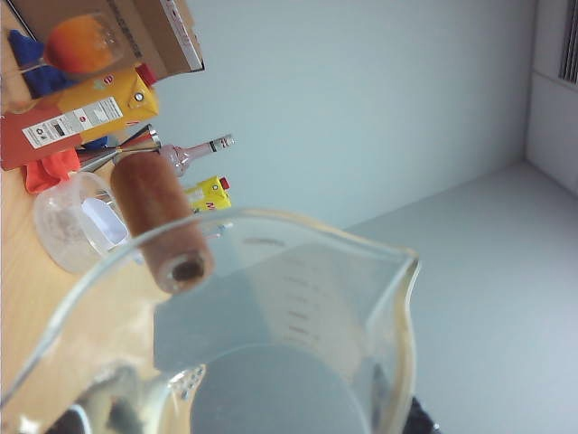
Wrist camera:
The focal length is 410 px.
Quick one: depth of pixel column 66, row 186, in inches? about 25.0 inches
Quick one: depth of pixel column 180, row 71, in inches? about 36.3 inches
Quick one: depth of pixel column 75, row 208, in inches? about 24.5 inches
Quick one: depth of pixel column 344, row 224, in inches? about 95.7 inches
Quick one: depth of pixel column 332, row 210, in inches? about 92.4 inches
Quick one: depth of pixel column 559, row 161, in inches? about 88.8 inches
